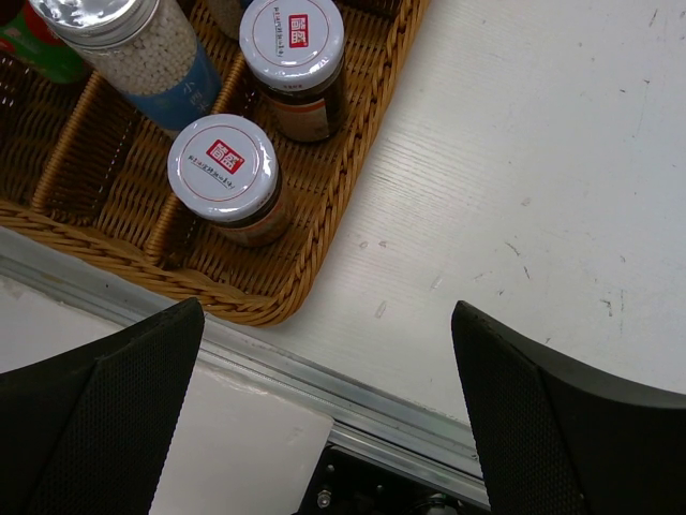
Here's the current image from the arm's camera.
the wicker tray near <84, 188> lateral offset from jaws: Left 18.8 centimeters.
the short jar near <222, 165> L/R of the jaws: Left.
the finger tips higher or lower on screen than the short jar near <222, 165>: Lower.
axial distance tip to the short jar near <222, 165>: 10.8 centimeters.
